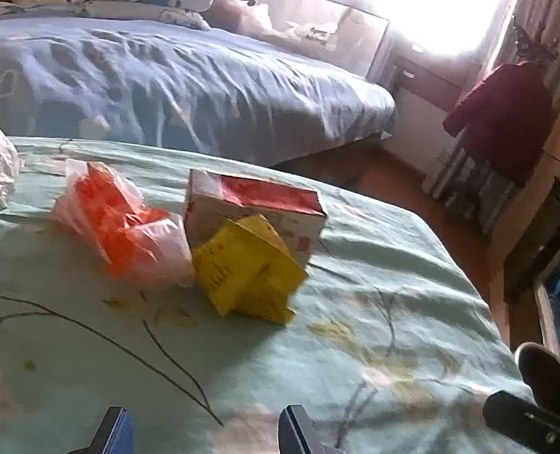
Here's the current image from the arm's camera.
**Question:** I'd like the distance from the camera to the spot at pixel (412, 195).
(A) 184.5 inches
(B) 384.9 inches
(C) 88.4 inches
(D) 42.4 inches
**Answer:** C

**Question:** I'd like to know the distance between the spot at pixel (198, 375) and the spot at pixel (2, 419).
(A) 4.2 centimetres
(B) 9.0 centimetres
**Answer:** B

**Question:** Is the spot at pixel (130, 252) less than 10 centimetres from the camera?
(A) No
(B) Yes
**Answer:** A

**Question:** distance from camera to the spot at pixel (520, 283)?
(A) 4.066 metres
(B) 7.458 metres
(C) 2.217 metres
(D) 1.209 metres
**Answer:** D

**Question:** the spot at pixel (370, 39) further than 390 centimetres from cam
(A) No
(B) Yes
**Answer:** A

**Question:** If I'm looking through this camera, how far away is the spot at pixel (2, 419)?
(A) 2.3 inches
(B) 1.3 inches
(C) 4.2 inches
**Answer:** C

